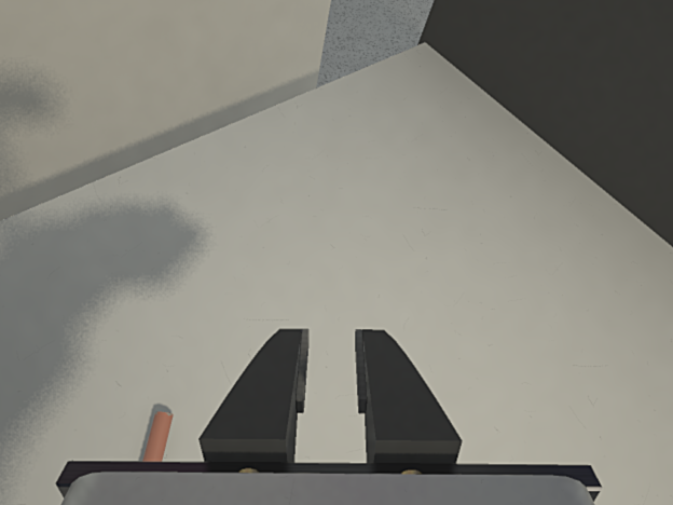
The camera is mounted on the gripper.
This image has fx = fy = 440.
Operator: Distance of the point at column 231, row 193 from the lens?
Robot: 49.0 cm
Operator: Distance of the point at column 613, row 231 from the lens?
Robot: 56.6 cm
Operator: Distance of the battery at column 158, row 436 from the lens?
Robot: 34.4 cm
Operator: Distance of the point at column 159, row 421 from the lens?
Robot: 35.0 cm
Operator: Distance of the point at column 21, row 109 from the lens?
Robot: 60.7 cm
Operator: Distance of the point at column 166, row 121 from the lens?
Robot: 79.3 cm
